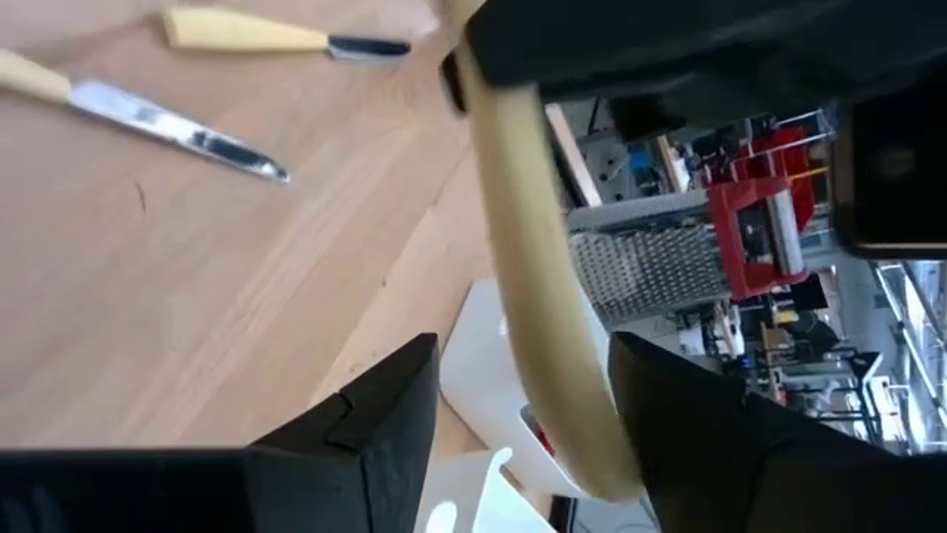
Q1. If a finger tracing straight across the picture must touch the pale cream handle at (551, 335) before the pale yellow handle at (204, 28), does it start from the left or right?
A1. right

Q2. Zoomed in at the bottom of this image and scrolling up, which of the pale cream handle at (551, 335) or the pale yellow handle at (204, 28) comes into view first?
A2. the pale cream handle

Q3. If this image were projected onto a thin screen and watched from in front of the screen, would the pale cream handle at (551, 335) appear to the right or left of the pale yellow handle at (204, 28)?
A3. right

